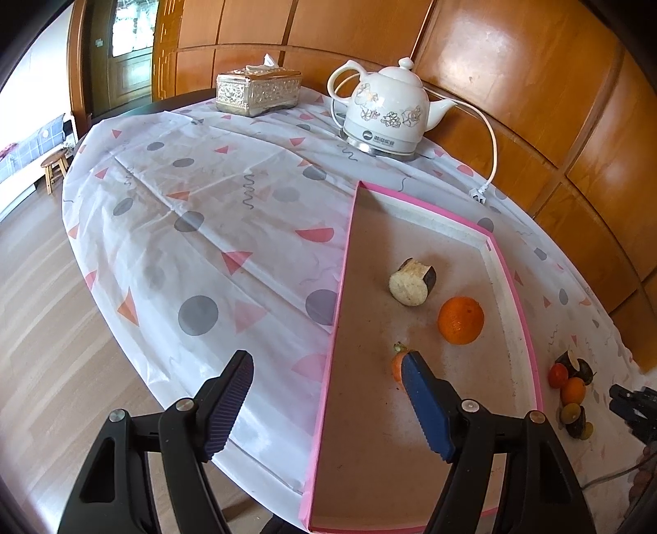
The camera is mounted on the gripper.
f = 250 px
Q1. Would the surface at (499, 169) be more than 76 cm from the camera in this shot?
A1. No.

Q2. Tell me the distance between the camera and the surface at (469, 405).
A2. 6.9 cm.

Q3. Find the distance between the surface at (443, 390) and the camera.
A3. 8.0 cm.

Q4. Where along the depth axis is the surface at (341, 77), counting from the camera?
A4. 43.9 cm.

